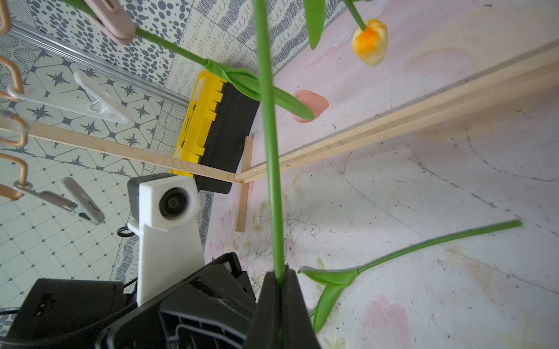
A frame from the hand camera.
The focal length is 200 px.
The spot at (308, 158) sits 0.365 m from the camera.
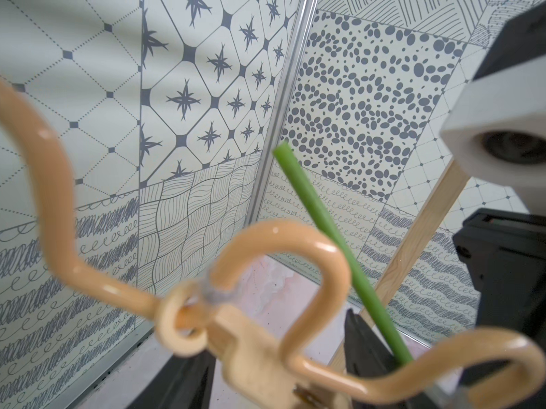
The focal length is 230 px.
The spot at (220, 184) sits 0.508 m from the camera.
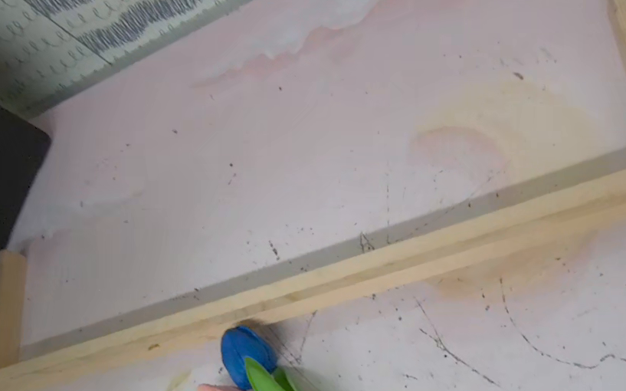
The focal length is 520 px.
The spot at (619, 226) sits 0.285 m from the camera.
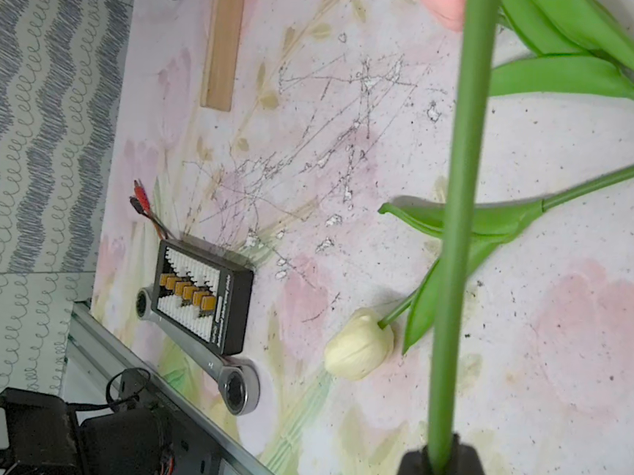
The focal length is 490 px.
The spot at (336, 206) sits 0.366 m from the camera.
